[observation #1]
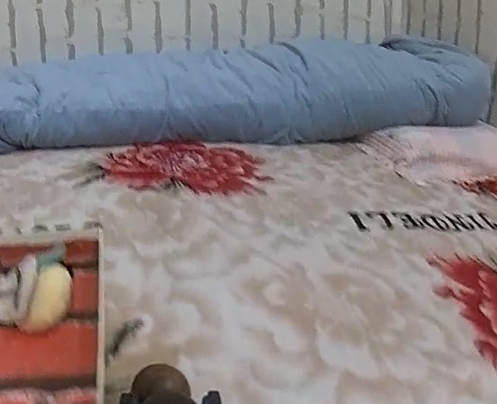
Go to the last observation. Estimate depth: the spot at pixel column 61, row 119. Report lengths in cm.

I'd estimate 72.7 cm.

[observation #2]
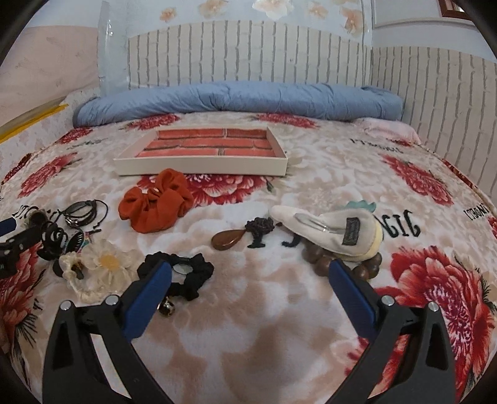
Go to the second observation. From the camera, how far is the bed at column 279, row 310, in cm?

13.9 cm from the camera.

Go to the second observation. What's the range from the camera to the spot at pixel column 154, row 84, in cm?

About 106.4 cm.

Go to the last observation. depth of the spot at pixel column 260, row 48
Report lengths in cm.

97.1 cm, roughly.

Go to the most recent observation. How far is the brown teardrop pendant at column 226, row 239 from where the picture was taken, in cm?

It's 20.5 cm away.

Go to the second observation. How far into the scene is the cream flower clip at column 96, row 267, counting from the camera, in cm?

Somewhere near 12.9 cm.

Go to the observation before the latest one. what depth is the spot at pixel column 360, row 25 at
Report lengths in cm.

That's 126.5 cm.

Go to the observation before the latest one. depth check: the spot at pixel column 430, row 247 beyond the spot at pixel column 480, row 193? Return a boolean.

false

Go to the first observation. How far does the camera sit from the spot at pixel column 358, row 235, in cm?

About 50.5 cm.

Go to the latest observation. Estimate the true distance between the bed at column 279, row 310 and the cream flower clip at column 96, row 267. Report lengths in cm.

It's about 17.1 cm.

